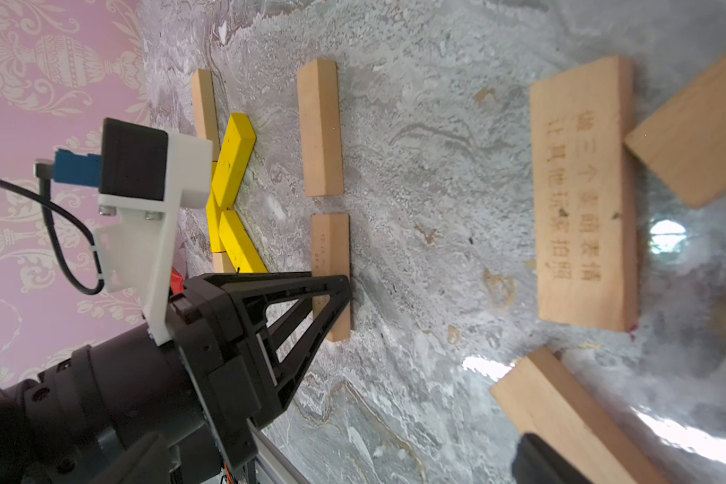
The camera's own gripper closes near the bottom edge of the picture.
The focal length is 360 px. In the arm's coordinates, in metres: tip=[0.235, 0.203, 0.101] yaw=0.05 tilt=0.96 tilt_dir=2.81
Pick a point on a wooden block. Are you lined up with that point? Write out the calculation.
Wooden block: pixel (582, 104)
Spot straight below the gripper: (497, 371)
Error right in the picture ~ 0.022 m
Error up in the picture ~ 0.089 m
Picture right, in the arm's axes = (cos(yaw), sin(yaw)) = (cos(0.05), sin(0.05)) = (0.999, 0.050)
Picture up, in the arm's axes = (-sin(yaw), cos(yaw)) = (-0.050, 0.999)
Move = error right * picture right + error up * picture up = 0.022 * (0.999, 0.050) + 0.089 * (-0.050, 0.999) = (0.018, 0.090) m
Target = tip + move = (0.235, 0.203) + (0.018, 0.090) = (0.253, 0.293) m
Length of the move = sqrt(0.018**2 + 0.090**2) = 0.092 m
Lined up (within 0.02 m)? 0.092 >= 0.02, so no
